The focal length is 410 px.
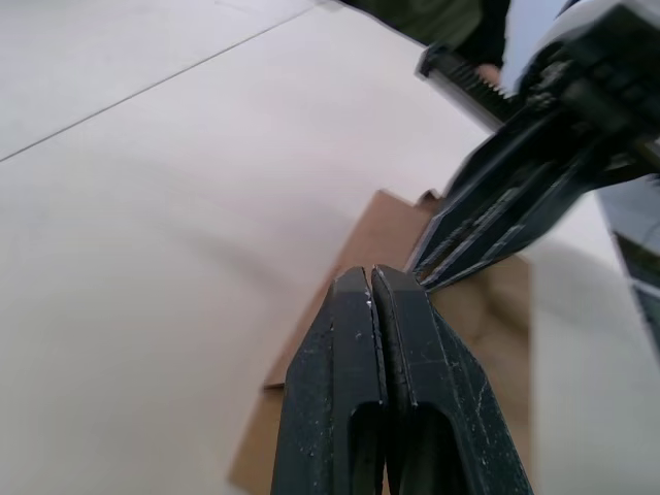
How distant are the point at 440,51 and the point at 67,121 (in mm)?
215

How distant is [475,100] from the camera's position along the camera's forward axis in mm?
139

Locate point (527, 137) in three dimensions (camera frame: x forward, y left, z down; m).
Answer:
(0.124, -0.061, -0.034)

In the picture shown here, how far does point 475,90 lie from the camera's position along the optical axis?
0.456ft

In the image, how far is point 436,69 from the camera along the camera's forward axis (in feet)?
0.462

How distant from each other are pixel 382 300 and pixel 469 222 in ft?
0.166

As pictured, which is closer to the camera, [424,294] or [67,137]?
[424,294]

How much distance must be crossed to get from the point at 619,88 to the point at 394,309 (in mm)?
101

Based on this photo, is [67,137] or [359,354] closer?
[359,354]

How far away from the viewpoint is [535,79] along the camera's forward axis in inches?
5.10

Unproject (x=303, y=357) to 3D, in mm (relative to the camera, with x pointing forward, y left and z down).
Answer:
(67, 4, 18)

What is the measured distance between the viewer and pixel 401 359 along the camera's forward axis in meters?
0.062

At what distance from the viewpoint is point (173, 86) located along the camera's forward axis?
0.300 m

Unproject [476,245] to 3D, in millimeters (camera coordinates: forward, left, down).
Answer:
(108, -39, 0)

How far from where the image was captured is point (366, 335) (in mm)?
66

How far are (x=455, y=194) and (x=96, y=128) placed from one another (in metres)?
0.222

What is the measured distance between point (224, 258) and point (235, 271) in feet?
0.033

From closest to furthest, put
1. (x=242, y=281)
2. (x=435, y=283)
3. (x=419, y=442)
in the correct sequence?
(x=419, y=442) < (x=435, y=283) < (x=242, y=281)

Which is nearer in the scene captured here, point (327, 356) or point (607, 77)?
point (327, 356)

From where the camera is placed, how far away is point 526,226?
112mm

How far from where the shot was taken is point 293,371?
66 mm

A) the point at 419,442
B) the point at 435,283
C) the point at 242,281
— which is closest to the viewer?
the point at 419,442
